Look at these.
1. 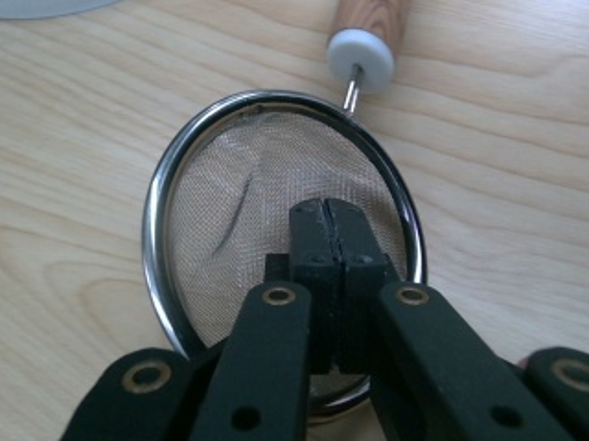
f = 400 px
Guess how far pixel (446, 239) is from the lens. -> Roughly 110 mm.
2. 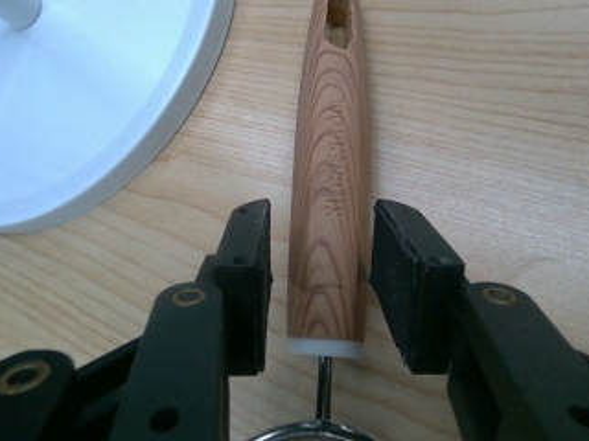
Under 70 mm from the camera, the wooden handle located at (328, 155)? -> No.
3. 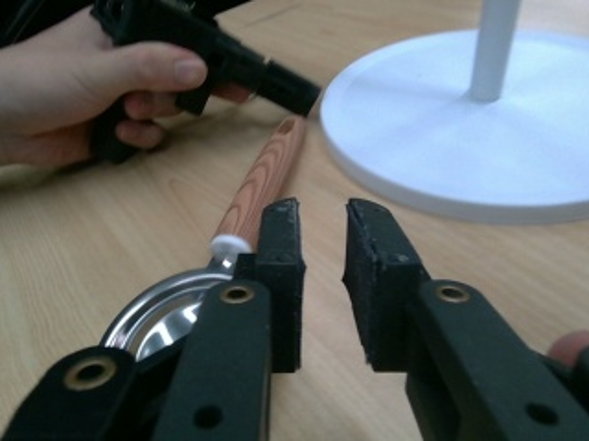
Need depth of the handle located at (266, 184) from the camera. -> Roughly 208 mm.
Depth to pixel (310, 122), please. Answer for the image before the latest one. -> Roughly 107 mm.
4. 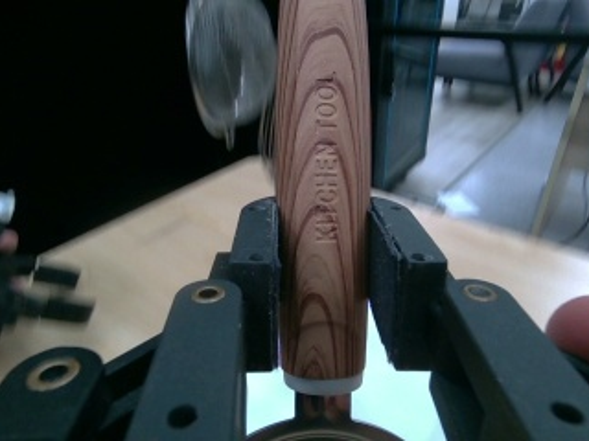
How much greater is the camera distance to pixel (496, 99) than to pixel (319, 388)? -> Roughly 3137 mm.
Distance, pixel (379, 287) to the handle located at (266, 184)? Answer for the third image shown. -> Roughly 139 mm.
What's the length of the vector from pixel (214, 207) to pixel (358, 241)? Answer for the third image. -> Roughly 152 mm.
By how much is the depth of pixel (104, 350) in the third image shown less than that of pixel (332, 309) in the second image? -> 35 mm.
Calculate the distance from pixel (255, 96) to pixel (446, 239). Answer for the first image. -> Roughly 65 mm.
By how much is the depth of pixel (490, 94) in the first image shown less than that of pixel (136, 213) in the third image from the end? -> 38 mm.
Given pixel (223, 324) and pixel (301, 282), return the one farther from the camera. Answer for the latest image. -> Pixel (301, 282).
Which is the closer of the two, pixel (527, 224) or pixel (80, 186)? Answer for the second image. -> Pixel (527, 224).
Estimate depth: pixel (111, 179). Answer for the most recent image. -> Roughly 1261 mm.
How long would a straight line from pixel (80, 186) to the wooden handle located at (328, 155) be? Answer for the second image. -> Roughly 108 mm.
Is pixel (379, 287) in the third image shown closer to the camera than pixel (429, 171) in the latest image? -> Yes.
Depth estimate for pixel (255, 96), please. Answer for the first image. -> Roughly 105 mm.
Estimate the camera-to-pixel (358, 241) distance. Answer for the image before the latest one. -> Roughly 90 mm.
